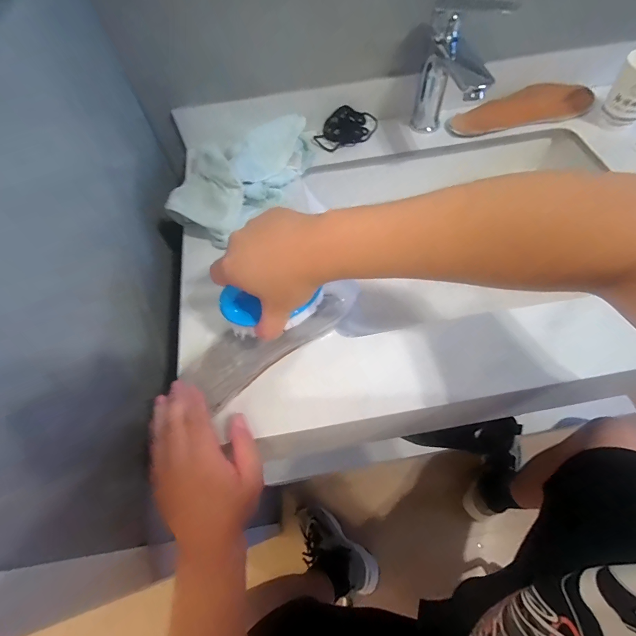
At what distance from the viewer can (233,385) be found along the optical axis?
1.161ft

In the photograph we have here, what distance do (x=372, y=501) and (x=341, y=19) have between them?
3.837 feet

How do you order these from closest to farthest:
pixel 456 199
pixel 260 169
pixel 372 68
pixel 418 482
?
pixel 456 199, pixel 260 169, pixel 372 68, pixel 418 482

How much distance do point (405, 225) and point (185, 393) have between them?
265 mm

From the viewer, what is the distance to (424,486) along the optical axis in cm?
102.2

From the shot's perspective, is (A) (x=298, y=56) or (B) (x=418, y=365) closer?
(B) (x=418, y=365)

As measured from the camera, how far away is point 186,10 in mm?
609

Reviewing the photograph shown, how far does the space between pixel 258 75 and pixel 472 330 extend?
0.661 meters

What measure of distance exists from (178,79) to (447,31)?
0.506m

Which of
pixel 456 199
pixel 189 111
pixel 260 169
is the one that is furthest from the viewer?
pixel 189 111

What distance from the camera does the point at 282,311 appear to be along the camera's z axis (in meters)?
0.307

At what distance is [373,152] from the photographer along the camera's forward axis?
54.1 cm

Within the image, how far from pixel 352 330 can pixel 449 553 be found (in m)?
0.891

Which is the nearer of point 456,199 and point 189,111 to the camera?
point 456,199

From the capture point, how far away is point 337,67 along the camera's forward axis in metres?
0.655

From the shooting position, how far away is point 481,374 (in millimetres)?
358

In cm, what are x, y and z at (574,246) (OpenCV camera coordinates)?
(15.9, -4.4, 20.9)

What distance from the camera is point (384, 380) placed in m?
0.361

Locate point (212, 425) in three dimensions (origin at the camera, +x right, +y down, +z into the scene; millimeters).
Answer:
(-102, 104, 327)

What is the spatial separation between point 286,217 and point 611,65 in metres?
0.675

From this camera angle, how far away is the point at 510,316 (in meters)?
0.391

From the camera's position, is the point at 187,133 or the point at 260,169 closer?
the point at 260,169

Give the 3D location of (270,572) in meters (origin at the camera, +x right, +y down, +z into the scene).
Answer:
(-0.118, 0.630, 0.838)
